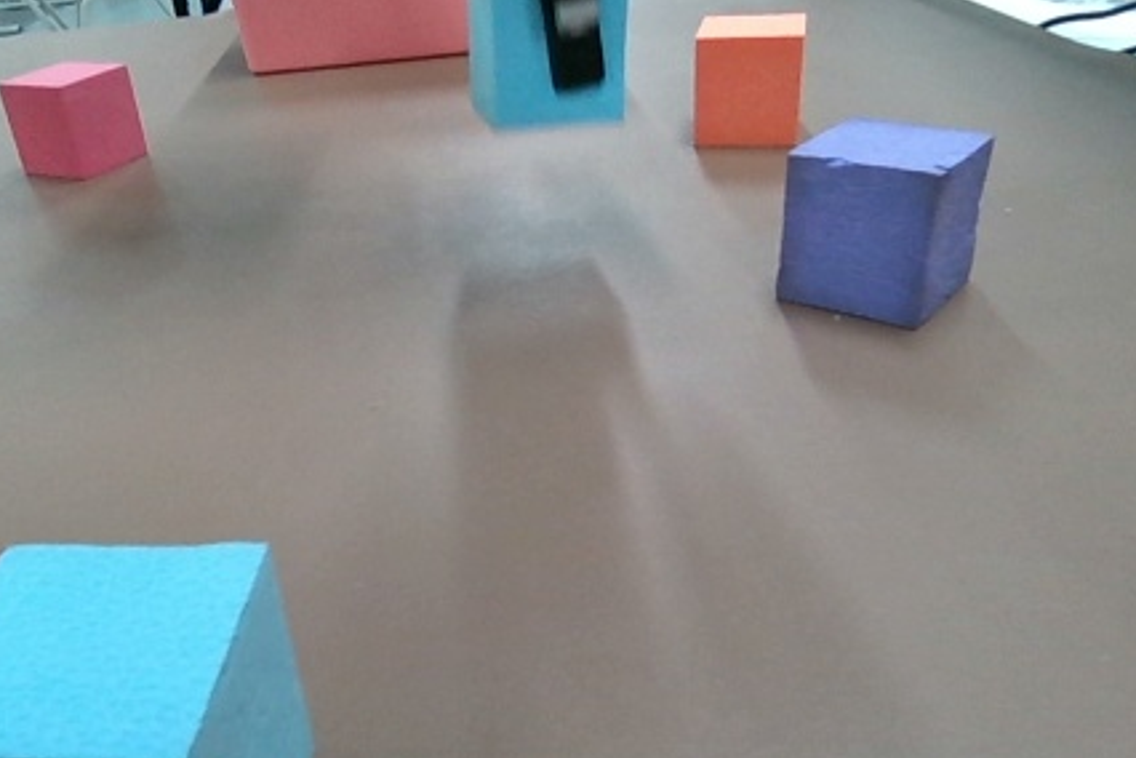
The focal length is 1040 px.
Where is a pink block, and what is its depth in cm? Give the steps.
Location: (73, 113)
Edges: (15, 135), (137, 105)
Size in pixels = √((137 - 15)² + (135 - 105)²) = 126 px
True size ≈ 8.1 cm
Distance from the camera = focal length × true size / size in pixels = 1040 × 8.1 / 126 = 66.9 cm
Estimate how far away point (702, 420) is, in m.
0.362
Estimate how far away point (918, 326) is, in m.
0.403
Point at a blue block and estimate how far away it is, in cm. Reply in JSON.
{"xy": [108, 681], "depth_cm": 18.5}
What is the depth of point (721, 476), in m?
0.332
